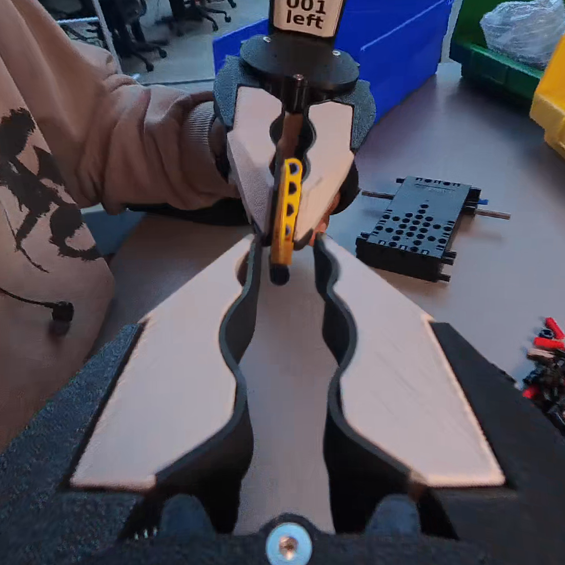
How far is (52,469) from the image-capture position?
66 millimetres

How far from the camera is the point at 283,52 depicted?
9.75 inches

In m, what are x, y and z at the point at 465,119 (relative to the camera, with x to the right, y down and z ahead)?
(0.227, -0.202, 0.502)

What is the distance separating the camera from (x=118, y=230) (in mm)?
416

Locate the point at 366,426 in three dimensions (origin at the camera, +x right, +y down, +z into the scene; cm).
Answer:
(1.5, 2.5, 7.1)

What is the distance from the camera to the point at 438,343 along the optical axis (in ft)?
0.29

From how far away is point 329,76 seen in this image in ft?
0.78

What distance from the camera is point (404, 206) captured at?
33.8 centimetres

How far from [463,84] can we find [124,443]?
670mm

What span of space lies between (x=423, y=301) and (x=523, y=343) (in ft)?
0.22

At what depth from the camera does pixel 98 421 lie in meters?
0.07

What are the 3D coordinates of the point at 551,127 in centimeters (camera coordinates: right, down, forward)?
(26.0, -15.0, 38.9)

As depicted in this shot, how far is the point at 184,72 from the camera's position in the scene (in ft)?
10.69

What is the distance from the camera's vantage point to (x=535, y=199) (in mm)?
365
